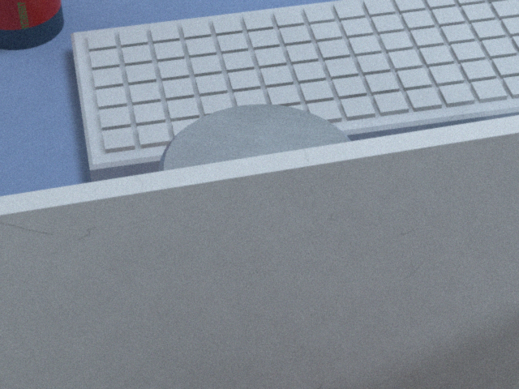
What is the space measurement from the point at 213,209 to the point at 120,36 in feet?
1.378

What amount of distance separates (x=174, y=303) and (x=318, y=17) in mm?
422

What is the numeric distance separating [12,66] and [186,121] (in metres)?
0.136

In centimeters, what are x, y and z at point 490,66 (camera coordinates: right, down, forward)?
(13.3, -7.4, 71.2)

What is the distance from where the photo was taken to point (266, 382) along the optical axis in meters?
0.391

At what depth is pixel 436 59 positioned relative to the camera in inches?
28.26

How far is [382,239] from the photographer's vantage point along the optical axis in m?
0.361

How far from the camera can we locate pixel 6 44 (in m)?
0.759

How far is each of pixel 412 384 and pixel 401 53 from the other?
0.347 metres

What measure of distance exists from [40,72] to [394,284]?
1.375 ft

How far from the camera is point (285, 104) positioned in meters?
0.689

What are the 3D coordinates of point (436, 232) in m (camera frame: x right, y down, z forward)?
(0.052, 0.011, 0.364)

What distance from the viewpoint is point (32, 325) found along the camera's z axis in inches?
13.84

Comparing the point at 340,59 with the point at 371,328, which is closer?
the point at 371,328

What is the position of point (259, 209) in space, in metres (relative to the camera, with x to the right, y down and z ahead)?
(0.000, 0.004, 0.342)

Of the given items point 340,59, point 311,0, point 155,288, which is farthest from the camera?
point 311,0

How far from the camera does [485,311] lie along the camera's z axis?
0.393m

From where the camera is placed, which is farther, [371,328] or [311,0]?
[311,0]

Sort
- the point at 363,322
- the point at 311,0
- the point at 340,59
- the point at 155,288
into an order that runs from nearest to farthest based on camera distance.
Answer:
the point at 155,288, the point at 363,322, the point at 340,59, the point at 311,0

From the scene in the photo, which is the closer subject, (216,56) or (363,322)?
(363,322)

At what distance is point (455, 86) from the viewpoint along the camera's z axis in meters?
0.698

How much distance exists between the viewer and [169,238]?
1.120 feet

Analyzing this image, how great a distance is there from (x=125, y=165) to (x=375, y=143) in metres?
0.333
